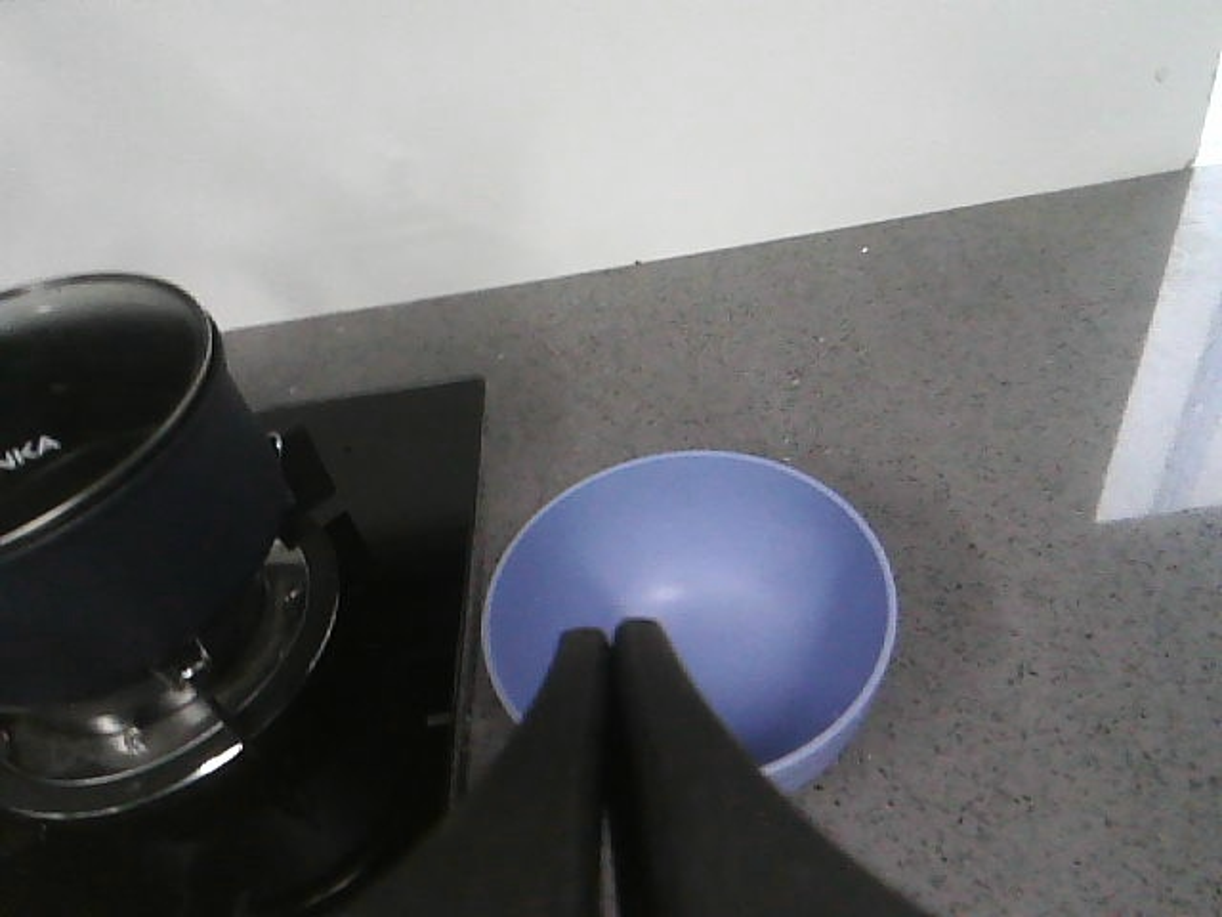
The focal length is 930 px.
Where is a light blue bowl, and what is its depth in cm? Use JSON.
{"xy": [766, 581], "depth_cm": 39.9}
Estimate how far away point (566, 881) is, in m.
0.06
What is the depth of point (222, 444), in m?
0.36
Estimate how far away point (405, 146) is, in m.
0.57
